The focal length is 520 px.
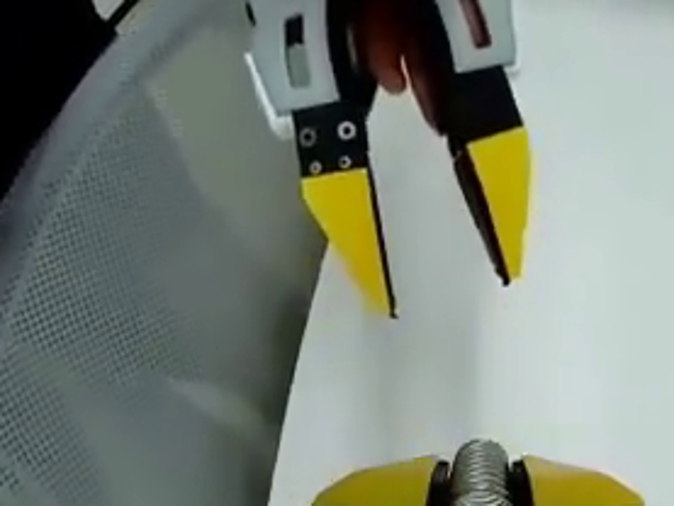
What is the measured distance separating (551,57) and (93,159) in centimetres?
36.2

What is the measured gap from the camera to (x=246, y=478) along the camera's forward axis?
0.404 meters

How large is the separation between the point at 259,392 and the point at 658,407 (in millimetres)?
296

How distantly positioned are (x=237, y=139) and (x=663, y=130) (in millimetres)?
320

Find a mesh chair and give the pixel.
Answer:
(137, 351)

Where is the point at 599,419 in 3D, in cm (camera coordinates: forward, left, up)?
(25.0, -14.2, -9.6)

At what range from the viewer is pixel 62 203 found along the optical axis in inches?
9.76

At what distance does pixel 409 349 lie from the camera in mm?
300

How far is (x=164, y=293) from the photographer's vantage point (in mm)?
323

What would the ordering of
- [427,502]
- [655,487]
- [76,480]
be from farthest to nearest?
[76,480] > [655,487] > [427,502]

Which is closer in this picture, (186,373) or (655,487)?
(655,487)

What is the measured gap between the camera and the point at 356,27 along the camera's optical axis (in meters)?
0.178

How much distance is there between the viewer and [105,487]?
0.279 m

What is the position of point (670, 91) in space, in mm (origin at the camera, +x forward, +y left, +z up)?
(348, -271, 138)

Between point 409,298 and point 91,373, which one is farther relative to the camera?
point 409,298

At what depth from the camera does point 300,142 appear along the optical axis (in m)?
0.155

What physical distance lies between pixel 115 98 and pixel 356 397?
0.220m

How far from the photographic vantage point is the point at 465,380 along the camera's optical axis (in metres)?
0.282
